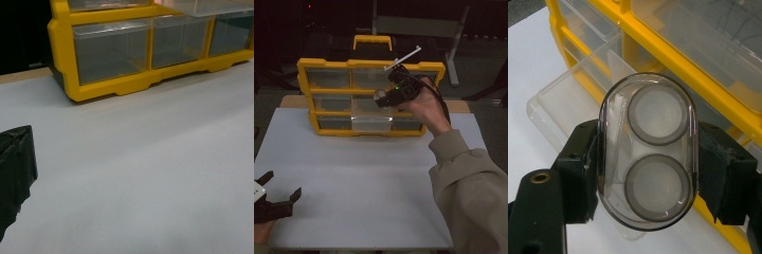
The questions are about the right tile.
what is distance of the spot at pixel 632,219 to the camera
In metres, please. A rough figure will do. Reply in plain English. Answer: The spot at pixel 632,219 sits 0.08 m from the camera.
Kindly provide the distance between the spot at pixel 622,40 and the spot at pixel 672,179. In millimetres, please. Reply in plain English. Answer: The direct distance between the spot at pixel 622,40 and the spot at pixel 672,179 works out to 138 mm.
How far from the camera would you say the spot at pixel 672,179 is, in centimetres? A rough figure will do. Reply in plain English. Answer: The estimated depth of the spot at pixel 672,179 from the camera is 8 cm.
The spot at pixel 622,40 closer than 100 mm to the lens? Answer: No.
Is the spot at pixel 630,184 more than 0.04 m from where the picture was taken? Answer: Yes.
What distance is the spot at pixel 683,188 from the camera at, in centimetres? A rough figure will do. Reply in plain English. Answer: Seen from the camera, the spot at pixel 683,188 lies at a depth of 8 cm.
